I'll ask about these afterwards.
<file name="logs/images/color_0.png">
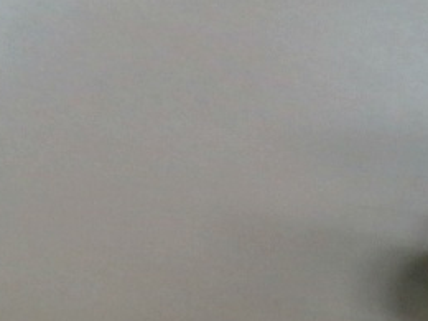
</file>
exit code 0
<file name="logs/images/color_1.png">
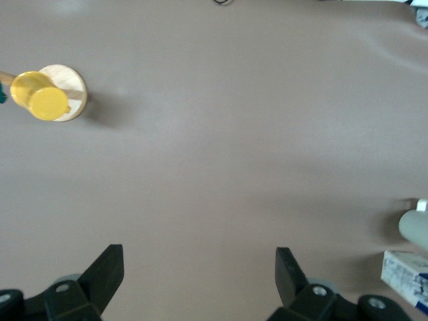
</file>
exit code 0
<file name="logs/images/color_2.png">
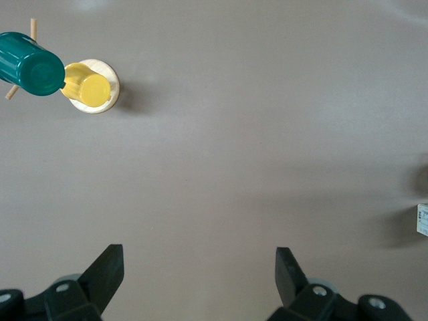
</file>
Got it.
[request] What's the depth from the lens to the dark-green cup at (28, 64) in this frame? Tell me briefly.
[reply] Somewhere near 354 millimetres.
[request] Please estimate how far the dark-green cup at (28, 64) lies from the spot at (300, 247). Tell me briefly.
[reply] It comes to 670 millimetres.
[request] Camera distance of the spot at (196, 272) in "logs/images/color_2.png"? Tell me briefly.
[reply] Somewhere near 685 millimetres.
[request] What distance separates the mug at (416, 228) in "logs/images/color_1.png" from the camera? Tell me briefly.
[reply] Maybe 551 millimetres.
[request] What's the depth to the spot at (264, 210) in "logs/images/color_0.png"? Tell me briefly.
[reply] It's 568 millimetres away.
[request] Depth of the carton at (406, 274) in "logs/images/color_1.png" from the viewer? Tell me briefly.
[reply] Maybe 541 millimetres.
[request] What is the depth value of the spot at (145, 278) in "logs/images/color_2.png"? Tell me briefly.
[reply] Estimated at 692 millimetres.
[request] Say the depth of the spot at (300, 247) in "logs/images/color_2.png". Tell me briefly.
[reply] 667 millimetres.
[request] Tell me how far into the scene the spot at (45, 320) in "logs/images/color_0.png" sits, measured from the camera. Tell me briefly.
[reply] It's 573 millimetres away.
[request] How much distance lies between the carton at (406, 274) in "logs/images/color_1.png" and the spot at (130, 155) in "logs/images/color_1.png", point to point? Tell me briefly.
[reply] approx 660 millimetres
